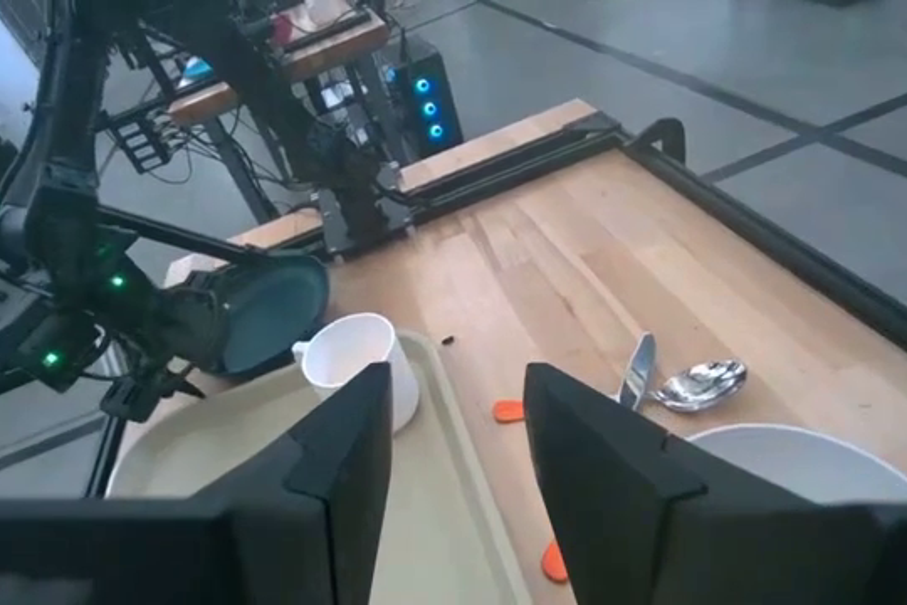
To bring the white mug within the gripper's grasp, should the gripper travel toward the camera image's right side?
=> no
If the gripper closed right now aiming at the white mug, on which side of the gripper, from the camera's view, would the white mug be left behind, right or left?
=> left
